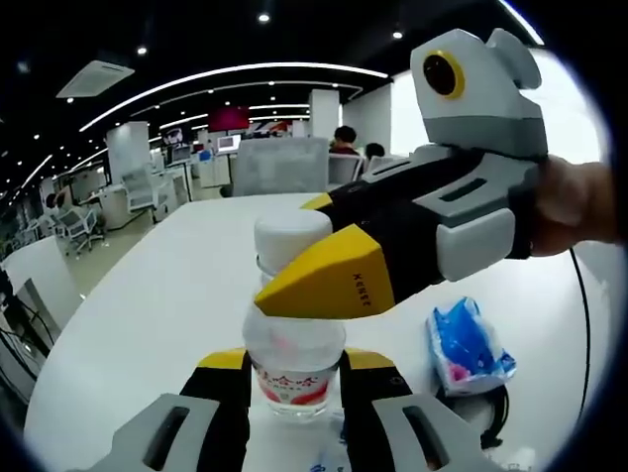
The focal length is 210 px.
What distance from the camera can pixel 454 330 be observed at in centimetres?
19.7

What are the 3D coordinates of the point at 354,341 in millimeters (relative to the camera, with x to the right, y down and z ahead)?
(51, 128, 232)

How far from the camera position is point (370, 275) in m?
0.064

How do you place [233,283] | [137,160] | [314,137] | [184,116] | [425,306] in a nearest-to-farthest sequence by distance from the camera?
[425,306] < [233,283] < [314,137] < [137,160] < [184,116]

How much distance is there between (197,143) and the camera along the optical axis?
437.0 centimetres

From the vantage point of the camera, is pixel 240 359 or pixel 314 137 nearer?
pixel 240 359

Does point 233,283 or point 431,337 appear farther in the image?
point 233,283

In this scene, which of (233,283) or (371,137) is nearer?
(233,283)

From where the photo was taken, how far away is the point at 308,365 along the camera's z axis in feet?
0.270

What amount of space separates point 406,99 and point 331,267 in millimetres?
4609

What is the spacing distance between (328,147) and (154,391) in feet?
3.500

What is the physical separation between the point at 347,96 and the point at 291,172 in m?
6.134

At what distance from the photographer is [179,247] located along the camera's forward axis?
45.0 centimetres

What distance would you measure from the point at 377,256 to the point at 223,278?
343 millimetres

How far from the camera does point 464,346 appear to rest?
170 mm

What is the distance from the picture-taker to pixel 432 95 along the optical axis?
3.28 inches

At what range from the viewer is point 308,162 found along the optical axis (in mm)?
977

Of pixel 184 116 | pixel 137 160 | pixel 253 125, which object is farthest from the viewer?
pixel 253 125

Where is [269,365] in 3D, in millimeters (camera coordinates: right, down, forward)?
(-20, 60, 84)

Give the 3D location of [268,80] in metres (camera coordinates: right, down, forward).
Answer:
(-1.100, -4.072, 4.299)

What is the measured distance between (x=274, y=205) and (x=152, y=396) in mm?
663

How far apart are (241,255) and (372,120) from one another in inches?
212.89

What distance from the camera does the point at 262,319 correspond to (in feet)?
0.274
